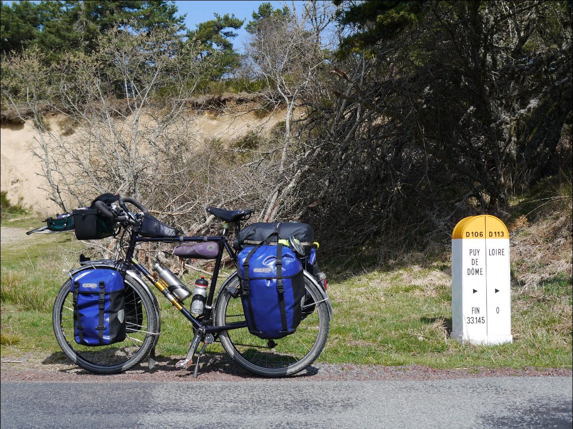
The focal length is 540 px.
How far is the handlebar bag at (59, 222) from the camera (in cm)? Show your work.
Edge pixels: (46, 225), (73, 221)
True span ≈ 22.1 cm
Span in pixels = √((73 - 46)² + (225 - 221)²) = 27 px
Depth = focal length · true span / span in pixels = 540 · 22.1 / 27 = 442.0 cm
